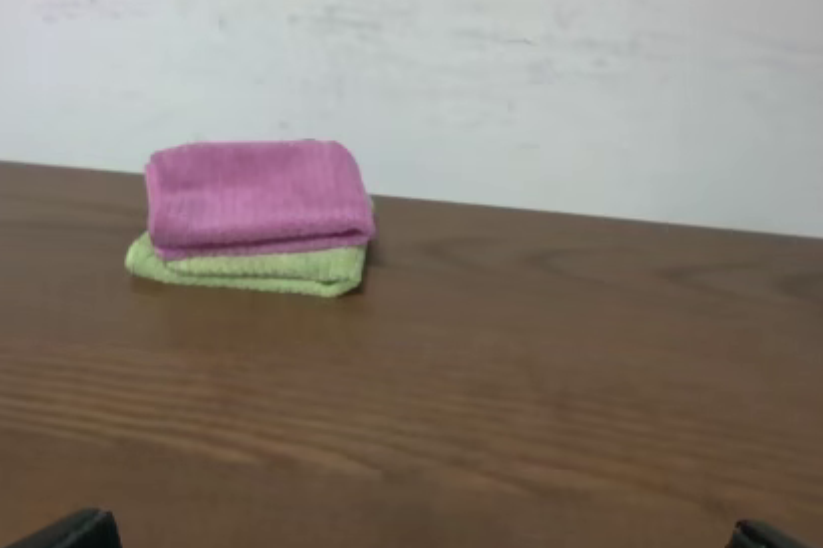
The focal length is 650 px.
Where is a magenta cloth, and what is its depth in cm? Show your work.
Pixel: (247, 197)
Edges: (148, 202), (365, 191)
Size in the image = sqrt((365 - 148)^2 + (202 - 191)^2) = 217 px
Real size: about 15.3 cm
Depth = focal length * real size / size in the image = 650 * 15.3 / 217 = 45.8 cm
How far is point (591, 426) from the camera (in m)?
0.366
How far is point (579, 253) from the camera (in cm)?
54.6
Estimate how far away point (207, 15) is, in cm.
58.8
